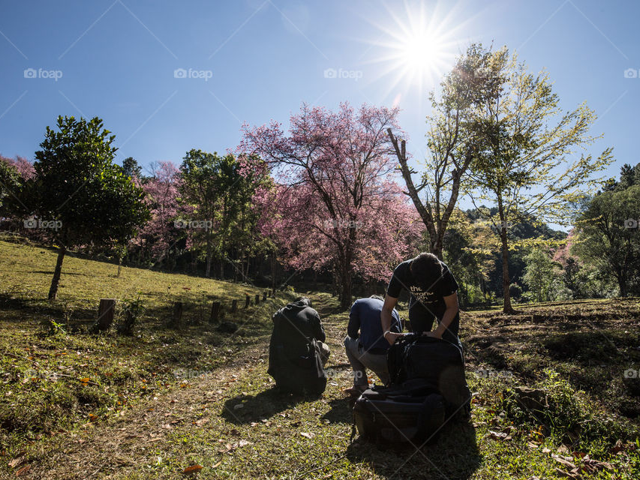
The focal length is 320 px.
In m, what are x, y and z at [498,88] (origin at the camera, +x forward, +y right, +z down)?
(14.94, 8.49, -7.18)

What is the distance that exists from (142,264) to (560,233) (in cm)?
8929

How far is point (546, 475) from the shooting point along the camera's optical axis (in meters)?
3.02

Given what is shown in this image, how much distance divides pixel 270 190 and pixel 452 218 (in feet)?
38.7

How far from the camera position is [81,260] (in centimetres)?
2462

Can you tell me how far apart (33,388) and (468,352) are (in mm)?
8480

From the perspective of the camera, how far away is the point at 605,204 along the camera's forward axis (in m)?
31.1

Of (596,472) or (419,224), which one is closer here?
(596,472)

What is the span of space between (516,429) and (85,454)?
5295 millimetres

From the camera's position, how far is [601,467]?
315 cm

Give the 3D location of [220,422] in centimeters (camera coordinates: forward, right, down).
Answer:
(482, -148, 273)

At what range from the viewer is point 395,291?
4.45m

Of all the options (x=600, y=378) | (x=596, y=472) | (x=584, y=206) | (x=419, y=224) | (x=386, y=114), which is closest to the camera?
(x=596, y=472)

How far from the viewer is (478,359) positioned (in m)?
7.17

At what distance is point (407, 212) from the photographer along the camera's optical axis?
2224 centimetres

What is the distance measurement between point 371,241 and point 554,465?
17.8 m

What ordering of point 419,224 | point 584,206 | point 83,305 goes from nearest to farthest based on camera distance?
1. point 83,305
2. point 419,224
3. point 584,206

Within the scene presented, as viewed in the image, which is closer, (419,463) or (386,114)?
(419,463)

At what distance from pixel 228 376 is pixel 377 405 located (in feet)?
16.2

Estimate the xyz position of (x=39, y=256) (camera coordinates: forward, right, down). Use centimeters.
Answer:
(2106, -1802, 104)

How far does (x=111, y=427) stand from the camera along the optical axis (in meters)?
4.69

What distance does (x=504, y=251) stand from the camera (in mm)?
17038

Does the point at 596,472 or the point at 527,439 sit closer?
the point at 596,472
